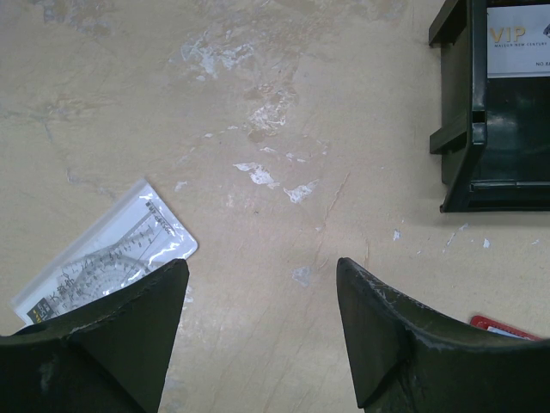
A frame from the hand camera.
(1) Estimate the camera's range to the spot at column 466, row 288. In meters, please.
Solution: 0.268 meters
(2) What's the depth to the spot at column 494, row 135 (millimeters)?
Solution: 266 millimeters
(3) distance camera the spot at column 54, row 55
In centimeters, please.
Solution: 32.0 centimeters
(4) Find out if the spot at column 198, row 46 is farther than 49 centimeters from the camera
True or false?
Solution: False
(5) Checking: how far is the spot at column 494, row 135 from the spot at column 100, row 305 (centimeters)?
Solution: 29.6 centimeters
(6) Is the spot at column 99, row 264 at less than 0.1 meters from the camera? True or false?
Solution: False
